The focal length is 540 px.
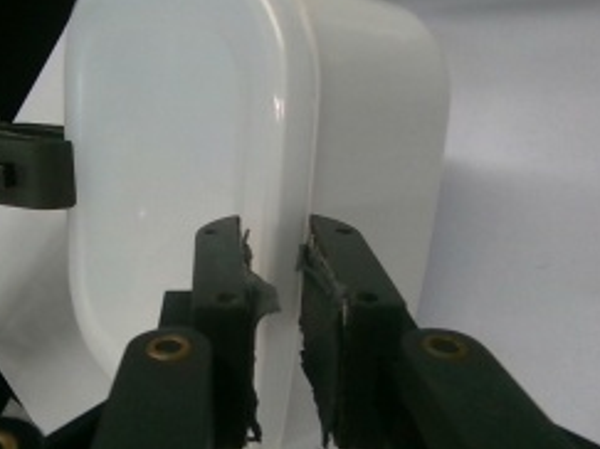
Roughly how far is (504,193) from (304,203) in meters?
0.09

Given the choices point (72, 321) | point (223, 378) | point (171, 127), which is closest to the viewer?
point (223, 378)

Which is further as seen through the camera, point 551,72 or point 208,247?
point 551,72

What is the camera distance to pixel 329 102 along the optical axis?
0.378 ft

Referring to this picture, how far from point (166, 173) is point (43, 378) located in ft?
0.62

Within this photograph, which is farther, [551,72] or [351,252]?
[551,72]

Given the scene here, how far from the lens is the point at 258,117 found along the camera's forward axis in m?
0.11

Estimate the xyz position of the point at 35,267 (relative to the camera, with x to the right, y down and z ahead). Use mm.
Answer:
(-175, 29, 335)

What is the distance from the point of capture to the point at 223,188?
0.438 ft

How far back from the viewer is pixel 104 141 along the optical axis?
0.18 m

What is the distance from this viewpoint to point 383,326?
0.253ft

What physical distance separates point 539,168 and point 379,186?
0.06m

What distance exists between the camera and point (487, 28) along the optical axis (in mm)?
206

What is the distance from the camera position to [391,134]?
14.2cm

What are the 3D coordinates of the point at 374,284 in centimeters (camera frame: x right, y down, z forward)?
(1.1, 0.9, 8.2)

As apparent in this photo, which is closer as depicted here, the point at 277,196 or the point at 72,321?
the point at 277,196

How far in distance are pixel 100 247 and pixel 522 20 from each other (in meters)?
0.17

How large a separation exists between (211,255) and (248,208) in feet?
0.08

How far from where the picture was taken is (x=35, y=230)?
356 millimetres

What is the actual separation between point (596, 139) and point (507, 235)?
37 mm

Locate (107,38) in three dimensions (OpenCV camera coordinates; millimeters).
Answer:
(-64, -62, 171)

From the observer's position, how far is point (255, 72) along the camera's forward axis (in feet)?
0.35

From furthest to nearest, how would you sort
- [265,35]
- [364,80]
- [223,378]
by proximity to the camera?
[364,80] > [265,35] > [223,378]
